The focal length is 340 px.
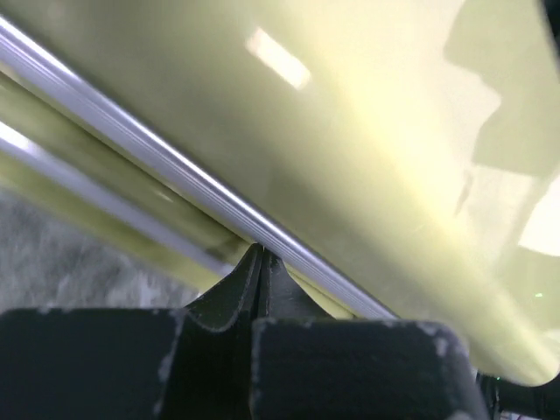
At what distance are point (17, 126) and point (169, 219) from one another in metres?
0.059

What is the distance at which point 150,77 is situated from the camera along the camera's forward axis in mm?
95

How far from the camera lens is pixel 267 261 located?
0.121 metres

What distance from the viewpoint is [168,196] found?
0.441ft

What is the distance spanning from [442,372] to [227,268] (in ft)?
0.414

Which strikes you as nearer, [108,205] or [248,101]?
[248,101]

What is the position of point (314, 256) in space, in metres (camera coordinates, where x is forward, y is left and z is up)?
(0.135, -0.014, -0.017)

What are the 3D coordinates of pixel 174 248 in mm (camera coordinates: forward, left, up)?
(144, 44, -15)

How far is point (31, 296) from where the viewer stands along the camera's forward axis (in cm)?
17.3

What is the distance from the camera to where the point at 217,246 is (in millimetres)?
145

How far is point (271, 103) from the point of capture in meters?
0.102

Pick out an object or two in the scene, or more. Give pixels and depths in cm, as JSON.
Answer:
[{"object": "silver drawer handle rail", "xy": [175, 172], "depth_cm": 11.2}]

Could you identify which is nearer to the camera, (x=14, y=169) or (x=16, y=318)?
(x=16, y=318)

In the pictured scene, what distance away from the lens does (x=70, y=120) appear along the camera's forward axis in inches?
4.67

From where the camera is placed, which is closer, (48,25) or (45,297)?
(48,25)

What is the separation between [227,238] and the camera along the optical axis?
14.5 cm

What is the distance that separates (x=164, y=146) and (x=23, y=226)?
0.121 meters
